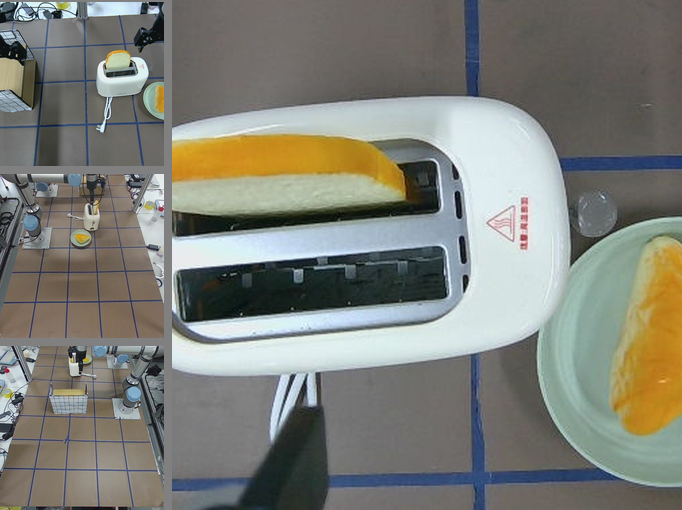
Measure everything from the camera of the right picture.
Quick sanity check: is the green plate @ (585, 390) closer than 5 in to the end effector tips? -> no
